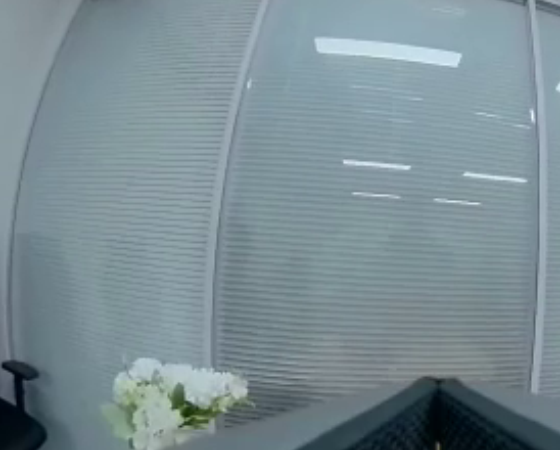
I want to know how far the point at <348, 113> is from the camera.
Roughly 40.1 inches.
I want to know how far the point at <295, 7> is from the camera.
Roughly 44.9 inches.
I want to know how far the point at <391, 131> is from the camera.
Roughly 38.2 inches.
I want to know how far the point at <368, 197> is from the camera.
Roughly 38.1 inches.
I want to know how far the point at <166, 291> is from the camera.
Roughly 44.4 inches.
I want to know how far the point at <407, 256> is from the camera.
Roughly 35.9 inches.
